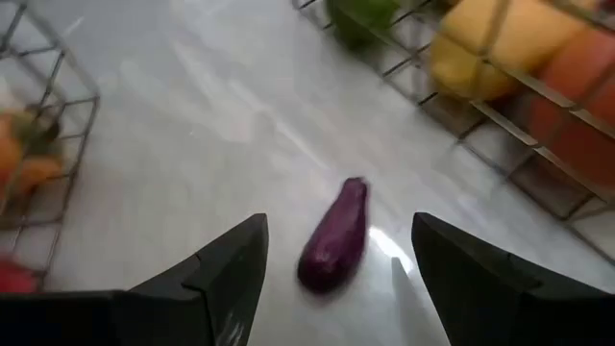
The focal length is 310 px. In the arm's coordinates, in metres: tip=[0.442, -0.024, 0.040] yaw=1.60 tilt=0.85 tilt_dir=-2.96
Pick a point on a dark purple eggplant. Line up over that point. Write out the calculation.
Dark purple eggplant: at (332, 255)
Going straight down, the gripper lands at: (345, 249)
Offset right in the picture ≈ -0.006 m
Offset up in the picture ≈ -0.002 m
Picture right, in the arm's axes = (cos(yaw), sin(yaw)) = (cos(1.60), sin(1.60)) = (-0.029, 1.000)
Picture up, in the arm's axes = (-sin(yaw), cos(yaw)) = (-1.000, -0.029)
Move = offset right · picture right + offset up · picture up = -0.006 · (-0.029, 1.000) + (-0.002) · (-1.000, -0.029) = (0.002, -0.006) m
Goal = tip + move = (0.442, -0.024) + (0.002, -0.006) = (0.444, -0.030) m
Length of the move = √(0.002² + (-0.006)²) = 0.006 m
Lined up already (within 0.02 m)? 0.006 < 0.02, so yes
